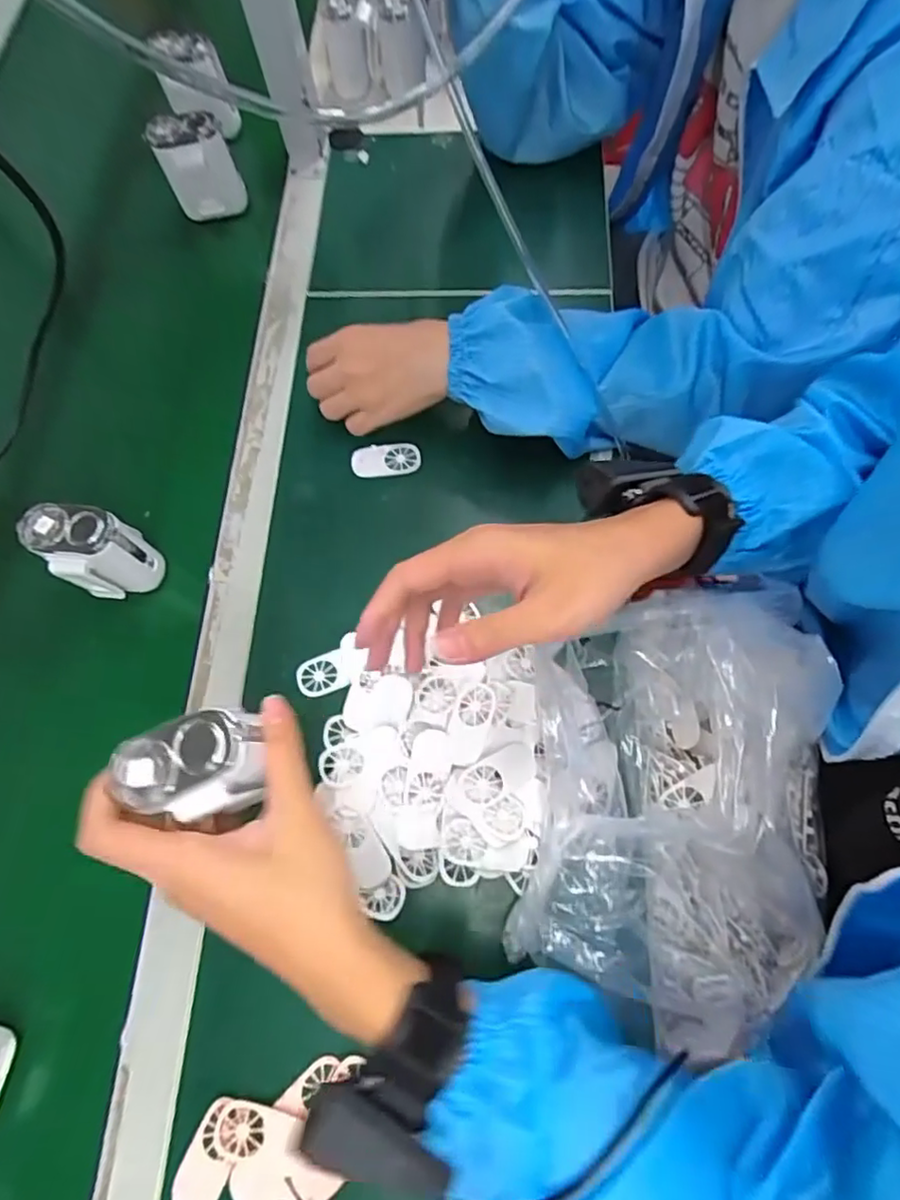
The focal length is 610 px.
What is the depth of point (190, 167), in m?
0.600
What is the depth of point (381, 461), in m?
0.525
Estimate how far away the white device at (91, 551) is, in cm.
46.7
